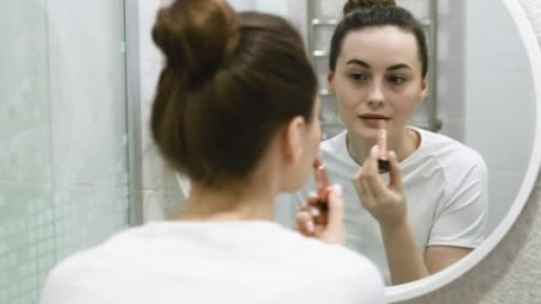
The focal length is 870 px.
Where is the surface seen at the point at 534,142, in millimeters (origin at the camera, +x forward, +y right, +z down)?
(1262, 386, -14)

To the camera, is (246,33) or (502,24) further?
(502,24)

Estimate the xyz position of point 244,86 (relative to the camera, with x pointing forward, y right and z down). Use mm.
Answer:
(804, -24, -61)

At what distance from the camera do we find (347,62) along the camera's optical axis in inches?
53.5

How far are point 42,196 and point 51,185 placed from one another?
0.03 metres

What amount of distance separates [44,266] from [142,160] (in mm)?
280

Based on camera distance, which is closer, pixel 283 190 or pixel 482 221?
pixel 283 190

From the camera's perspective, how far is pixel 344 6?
135cm

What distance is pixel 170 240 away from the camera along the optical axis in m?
0.80

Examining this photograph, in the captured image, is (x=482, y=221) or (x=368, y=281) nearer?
(x=368, y=281)

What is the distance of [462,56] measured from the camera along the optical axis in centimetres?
129

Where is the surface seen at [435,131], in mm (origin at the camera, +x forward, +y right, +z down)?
(1322, 252, -31)

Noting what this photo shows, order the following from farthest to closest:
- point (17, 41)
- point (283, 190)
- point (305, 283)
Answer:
point (17, 41)
point (283, 190)
point (305, 283)

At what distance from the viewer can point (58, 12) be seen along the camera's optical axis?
53.2 inches

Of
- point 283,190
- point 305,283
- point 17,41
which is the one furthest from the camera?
point 17,41

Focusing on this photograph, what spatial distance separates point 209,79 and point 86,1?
0.69 meters

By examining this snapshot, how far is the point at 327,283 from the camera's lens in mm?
779

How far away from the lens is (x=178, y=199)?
1.53 meters

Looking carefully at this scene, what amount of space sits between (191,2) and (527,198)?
673 millimetres

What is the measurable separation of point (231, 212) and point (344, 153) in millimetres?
552

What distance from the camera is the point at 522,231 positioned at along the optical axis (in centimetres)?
130

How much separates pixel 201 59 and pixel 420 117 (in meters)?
0.60

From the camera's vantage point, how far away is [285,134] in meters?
0.86
